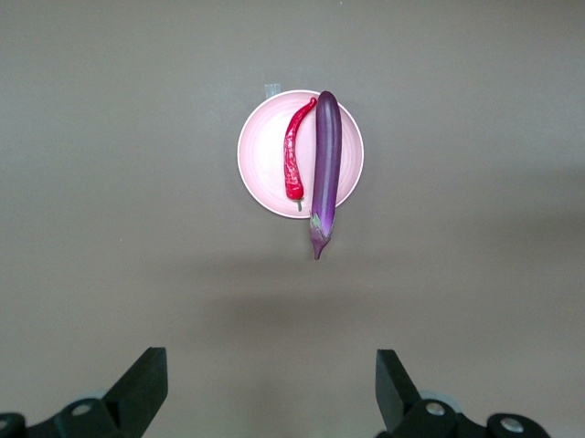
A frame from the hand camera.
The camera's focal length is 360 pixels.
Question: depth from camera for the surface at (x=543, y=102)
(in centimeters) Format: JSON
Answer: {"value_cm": 56.6}

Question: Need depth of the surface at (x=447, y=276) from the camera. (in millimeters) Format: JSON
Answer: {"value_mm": 603}

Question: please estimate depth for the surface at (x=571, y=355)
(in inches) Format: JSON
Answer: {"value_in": 24.7}

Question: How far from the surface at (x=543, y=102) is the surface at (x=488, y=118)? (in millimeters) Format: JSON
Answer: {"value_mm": 91}

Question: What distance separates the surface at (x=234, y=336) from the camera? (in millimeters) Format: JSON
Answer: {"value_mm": 611}

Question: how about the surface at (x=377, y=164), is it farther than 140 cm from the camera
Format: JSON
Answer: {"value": false}

